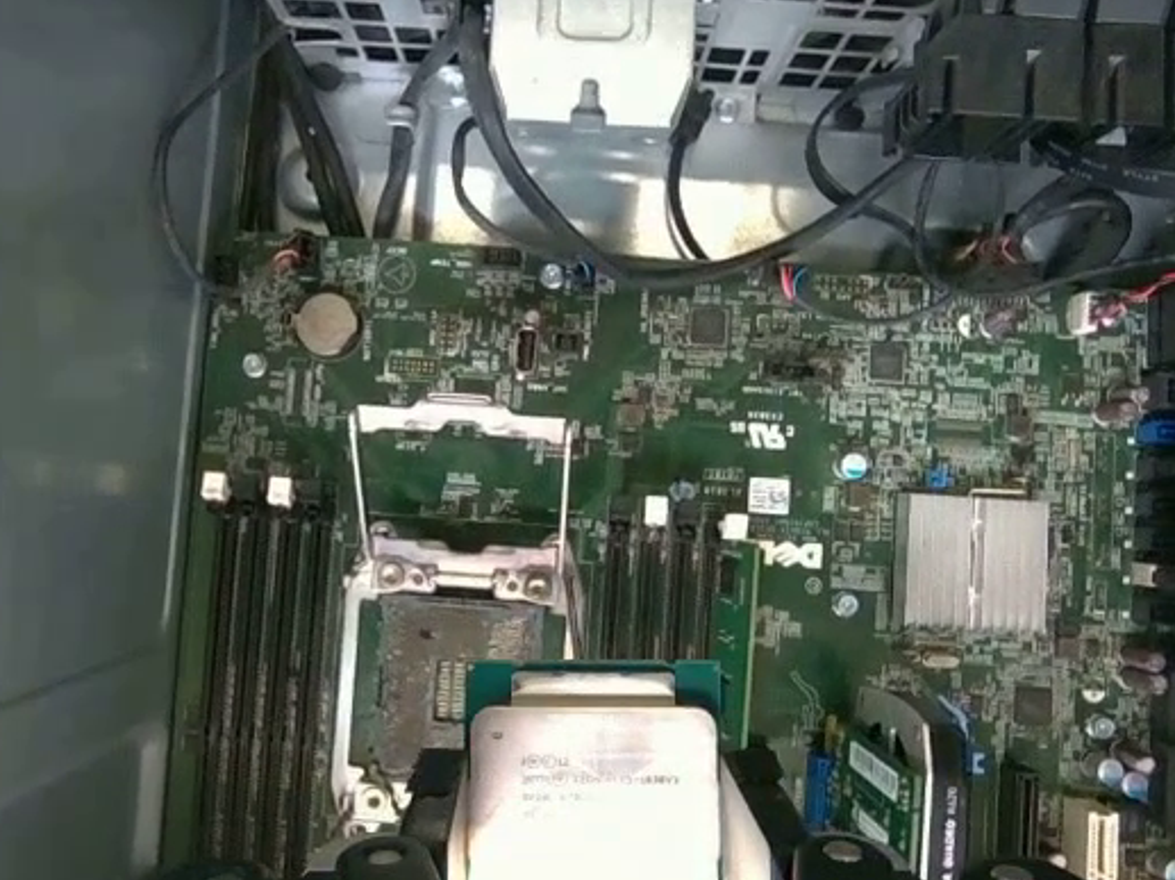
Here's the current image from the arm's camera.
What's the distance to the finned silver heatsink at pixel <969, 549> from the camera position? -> 27.5 centimetres
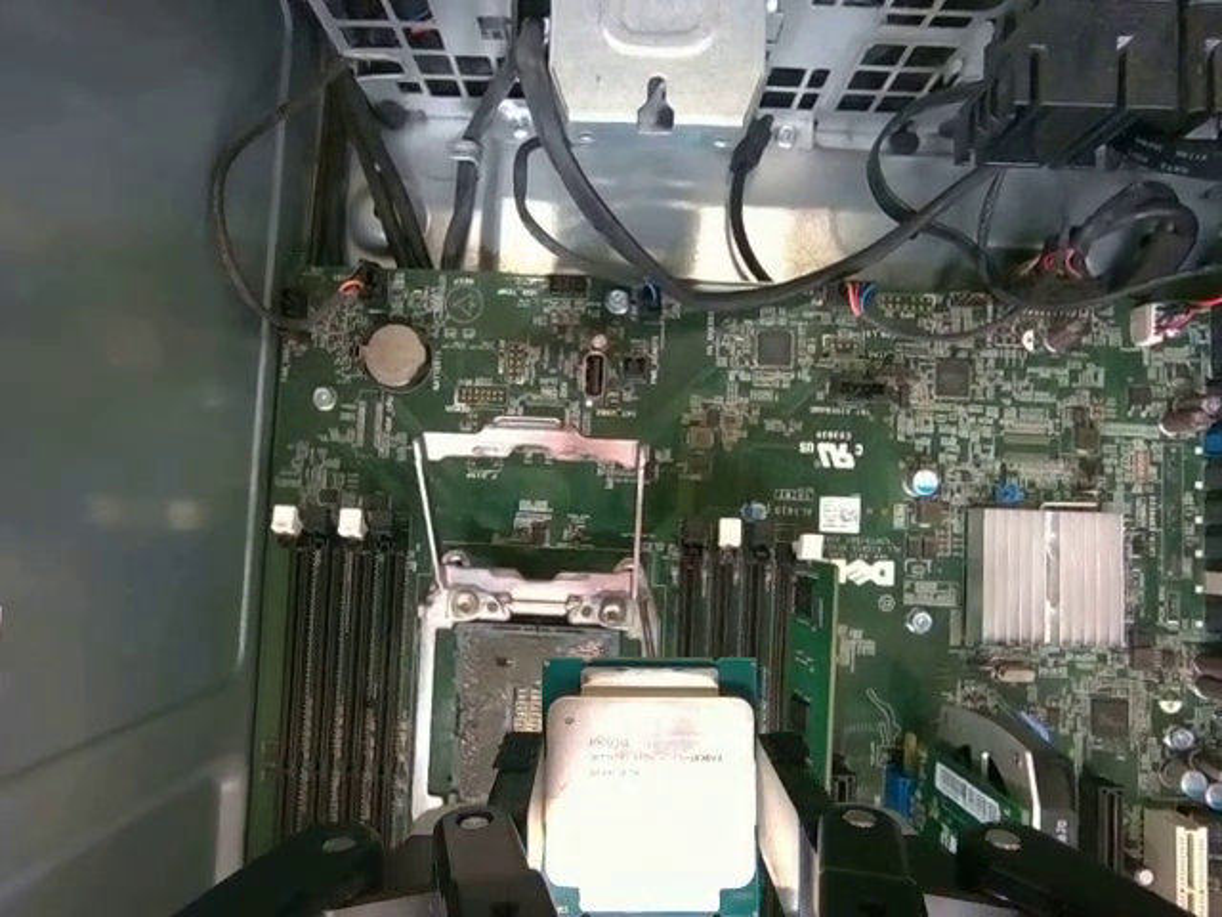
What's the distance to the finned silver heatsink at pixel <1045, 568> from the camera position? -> 22.9 centimetres
